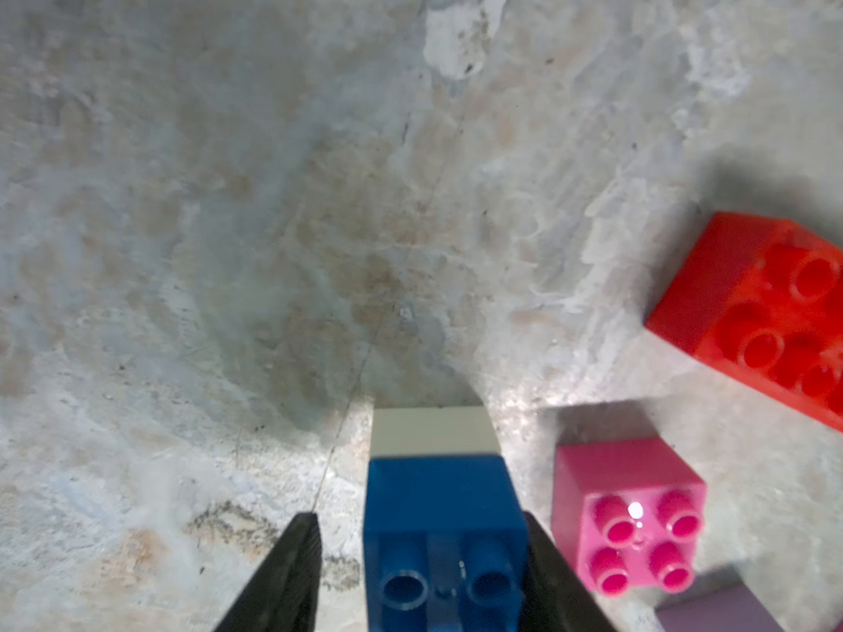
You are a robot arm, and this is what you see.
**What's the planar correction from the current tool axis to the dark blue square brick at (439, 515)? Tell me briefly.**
0.6 cm to the right and 1.6 cm up, roughly.

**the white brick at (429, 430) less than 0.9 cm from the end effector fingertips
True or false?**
False

